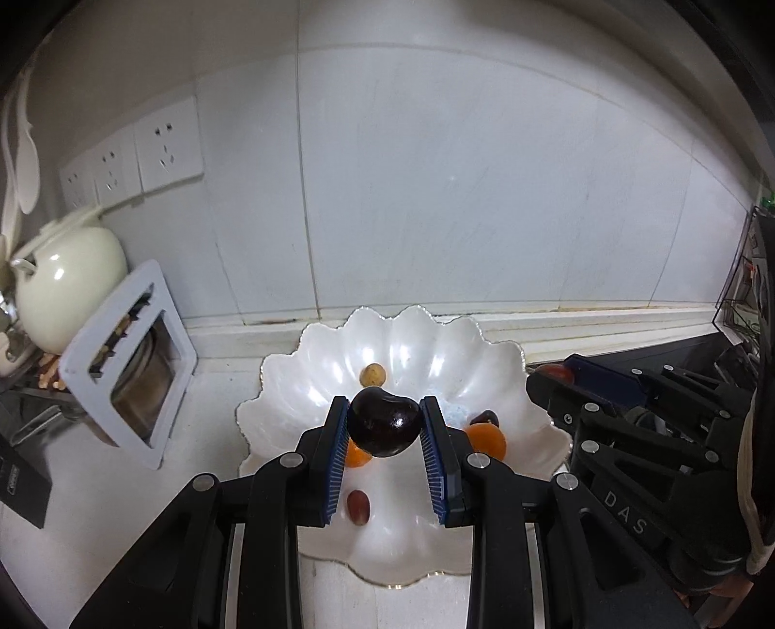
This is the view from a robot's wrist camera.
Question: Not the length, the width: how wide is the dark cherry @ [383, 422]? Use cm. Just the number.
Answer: 2.8

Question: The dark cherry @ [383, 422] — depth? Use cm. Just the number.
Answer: 10.5

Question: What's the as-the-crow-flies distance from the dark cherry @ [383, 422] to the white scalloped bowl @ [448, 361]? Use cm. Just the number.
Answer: 24.4

